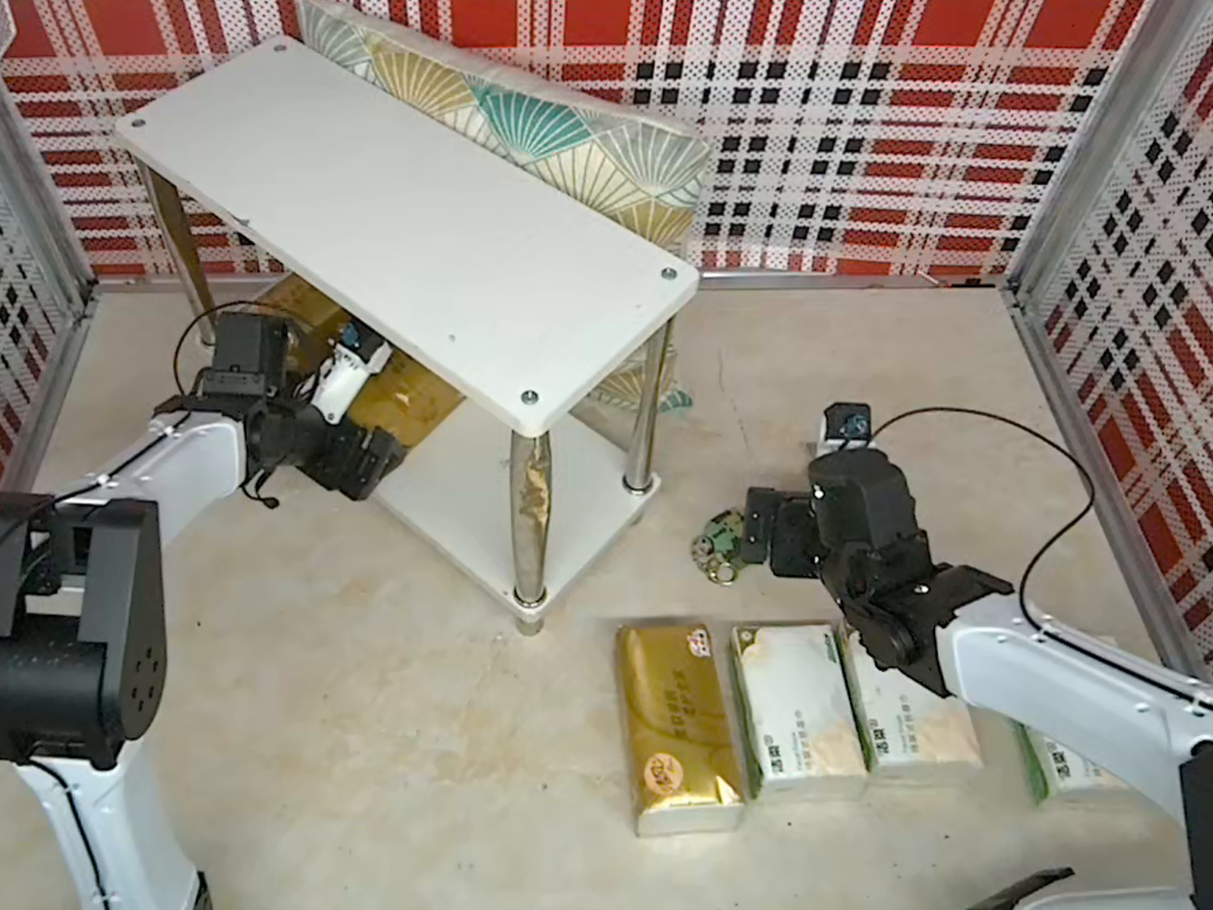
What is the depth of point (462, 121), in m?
0.889
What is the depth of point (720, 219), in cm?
125.2
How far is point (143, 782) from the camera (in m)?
0.602
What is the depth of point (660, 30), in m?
1.034
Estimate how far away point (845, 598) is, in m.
0.718
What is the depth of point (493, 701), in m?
0.913
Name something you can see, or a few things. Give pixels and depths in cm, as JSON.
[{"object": "green sloth figure keychain", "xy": [719, 549], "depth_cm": 98.8}, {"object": "fan pattern cushion", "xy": [652, 182], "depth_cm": 81.2}]
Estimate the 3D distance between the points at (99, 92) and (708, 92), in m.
0.659
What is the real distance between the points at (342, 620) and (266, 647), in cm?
7.6
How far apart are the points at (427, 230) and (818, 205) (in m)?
0.621
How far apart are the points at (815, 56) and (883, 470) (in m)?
0.547
